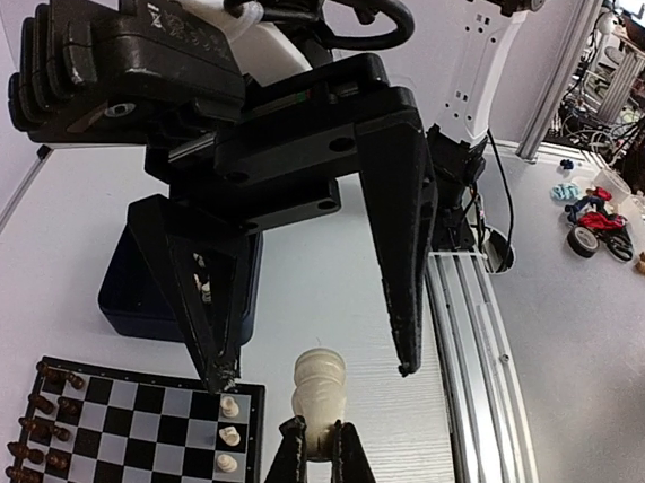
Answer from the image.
(1) Guess how far the point at column 207, row 328 is from the lens.
Solution: 142 mm
(2) Guess how far the point at column 515, row 222 is from the lens.
Solution: 605 mm
(3) Guess how far the point at column 148, row 237 is from the lens.
Solution: 138 mm
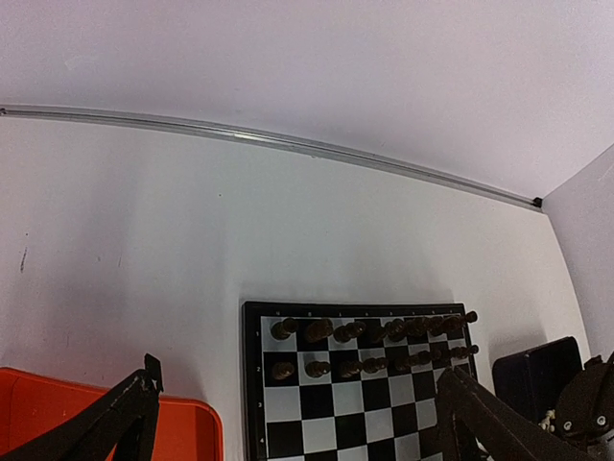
(4) Guess how far the point at column 525, row 34 is from the lens.
Solution: 303 mm
(5) Guess how far the point at column 324, row 112 is from the lens.
Solution: 429 mm
(6) Guess how far the point at column 522, row 47 is from the lens.
Solution: 322 mm
